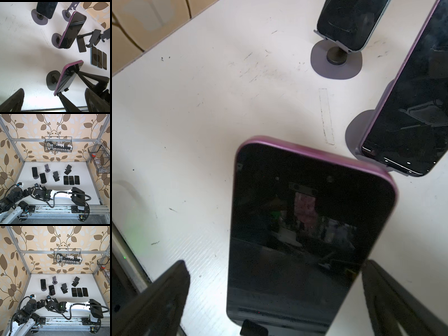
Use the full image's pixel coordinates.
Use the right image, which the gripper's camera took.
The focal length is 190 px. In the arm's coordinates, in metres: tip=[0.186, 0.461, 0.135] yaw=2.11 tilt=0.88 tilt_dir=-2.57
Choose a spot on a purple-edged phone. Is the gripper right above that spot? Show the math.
Purple-edged phone: pixel (302, 233)
Spot straight below the gripper: (274, 268)
Gap right in the image: about 0.016 m
Gap up in the image: about 0.016 m
Image right, in the arm's axes = (cos(yaw), sin(yaw)) = (cos(2.11), sin(2.11)) = (-0.513, 0.858)
Image up, in the arm's axes = (-sin(yaw), cos(yaw)) = (-0.858, -0.513)
Move = gap right * image right + gap up * image up = 0.016 * (-0.513, 0.858) + 0.016 * (-0.858, -0.513) = (-0.022, 0.006) m
New position = tip + move = (0.186, 0.461) + (-0.022, 0.006) = (0.164, 0.467) m
Length of the move = sqrt((-0.022)^2 + 0.006^2) = 0.023 m
Lined up (within 0.02 m)? 0.023 >= 0.02, so no
